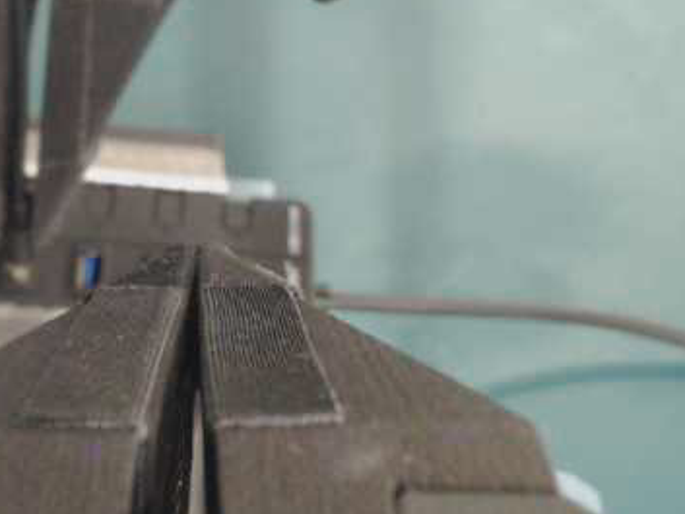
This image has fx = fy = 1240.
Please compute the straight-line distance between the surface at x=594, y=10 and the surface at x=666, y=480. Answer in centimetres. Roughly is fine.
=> 20 cm
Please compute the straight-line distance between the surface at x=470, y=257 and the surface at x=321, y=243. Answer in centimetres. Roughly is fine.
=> 5 cm
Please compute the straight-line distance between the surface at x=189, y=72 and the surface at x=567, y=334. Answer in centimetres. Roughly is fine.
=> 17 cm
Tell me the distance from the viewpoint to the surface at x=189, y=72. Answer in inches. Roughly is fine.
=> 18 in
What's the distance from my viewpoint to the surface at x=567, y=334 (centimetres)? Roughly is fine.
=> 43 cm
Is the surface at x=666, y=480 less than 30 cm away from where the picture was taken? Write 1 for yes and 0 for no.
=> 0
